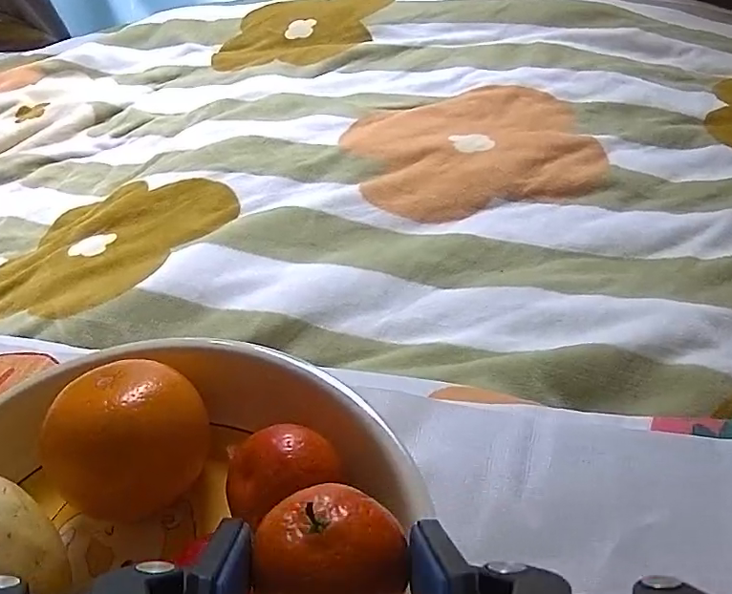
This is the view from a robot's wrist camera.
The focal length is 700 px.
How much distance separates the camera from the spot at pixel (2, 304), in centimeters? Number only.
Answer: 68.1
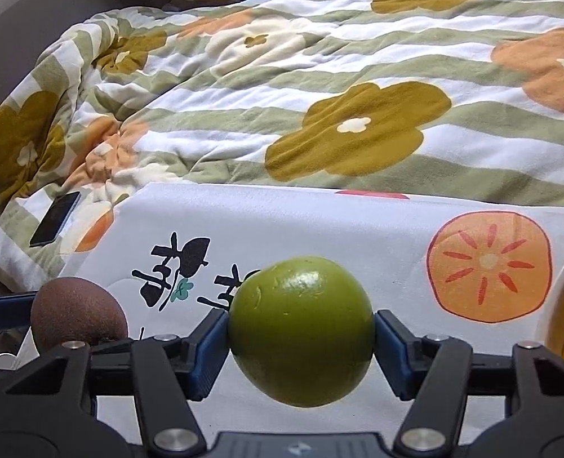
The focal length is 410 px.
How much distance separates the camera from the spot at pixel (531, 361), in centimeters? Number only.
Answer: 7.8
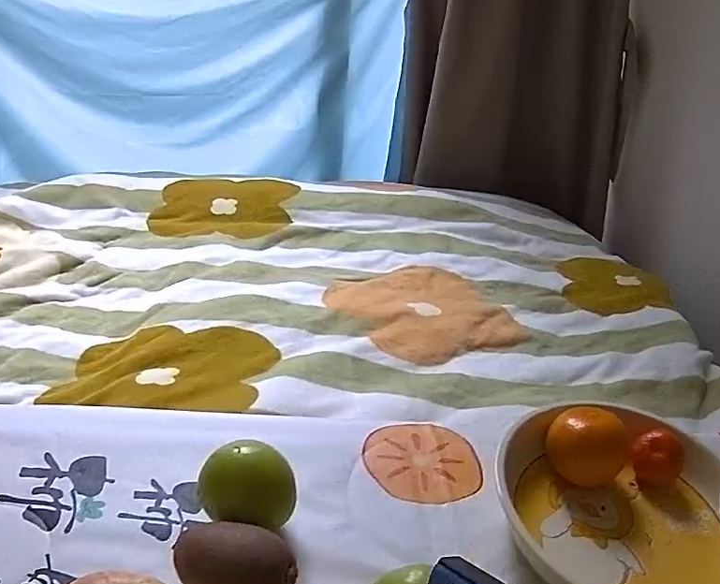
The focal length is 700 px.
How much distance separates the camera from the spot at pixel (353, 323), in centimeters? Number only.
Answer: 98.0
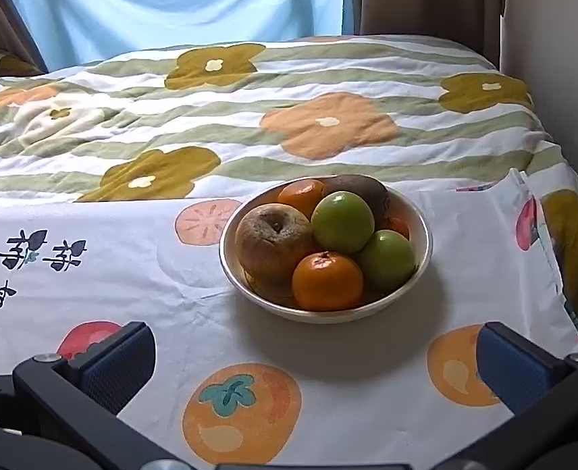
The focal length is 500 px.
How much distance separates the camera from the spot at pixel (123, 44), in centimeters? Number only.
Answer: 173.2
